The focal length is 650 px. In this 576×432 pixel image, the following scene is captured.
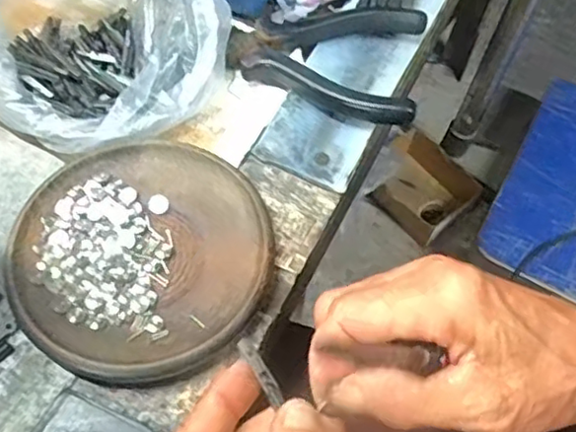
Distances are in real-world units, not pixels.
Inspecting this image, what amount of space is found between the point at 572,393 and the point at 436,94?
3.476ft

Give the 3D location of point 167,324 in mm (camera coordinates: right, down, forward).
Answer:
(-52, 46, 280)

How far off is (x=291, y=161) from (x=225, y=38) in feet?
0.25

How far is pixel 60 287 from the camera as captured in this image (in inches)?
11.03

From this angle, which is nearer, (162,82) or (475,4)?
(162,82)

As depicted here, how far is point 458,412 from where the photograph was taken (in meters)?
0.21

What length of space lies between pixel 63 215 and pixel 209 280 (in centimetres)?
7.3

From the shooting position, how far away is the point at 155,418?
26.5 centimetres

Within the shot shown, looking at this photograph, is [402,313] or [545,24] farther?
[545,24]

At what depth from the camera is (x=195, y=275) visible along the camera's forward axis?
0.29 meters

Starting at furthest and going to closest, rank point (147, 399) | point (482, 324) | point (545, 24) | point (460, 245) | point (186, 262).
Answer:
1. point (545, 24)
2. point (460, 245)
3. point (186, 262)
4. point (147, 399)
5. point (482, 324)

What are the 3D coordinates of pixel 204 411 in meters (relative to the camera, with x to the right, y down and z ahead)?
(-0.029, 0.068, 0.226)

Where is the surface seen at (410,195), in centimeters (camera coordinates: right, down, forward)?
(20.8, -3.4, 109.3)

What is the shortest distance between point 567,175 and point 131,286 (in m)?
0.87

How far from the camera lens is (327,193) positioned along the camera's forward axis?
0.33m

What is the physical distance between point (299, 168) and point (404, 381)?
138 mm

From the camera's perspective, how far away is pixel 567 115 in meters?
1.05

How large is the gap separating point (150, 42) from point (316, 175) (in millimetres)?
107

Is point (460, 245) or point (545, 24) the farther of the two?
point (545, 24)

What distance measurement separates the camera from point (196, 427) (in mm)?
222

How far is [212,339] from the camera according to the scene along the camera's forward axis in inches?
10.53

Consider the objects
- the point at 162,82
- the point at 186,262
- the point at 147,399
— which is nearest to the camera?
the point at 147,399

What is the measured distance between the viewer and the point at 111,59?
34.5 centimetres
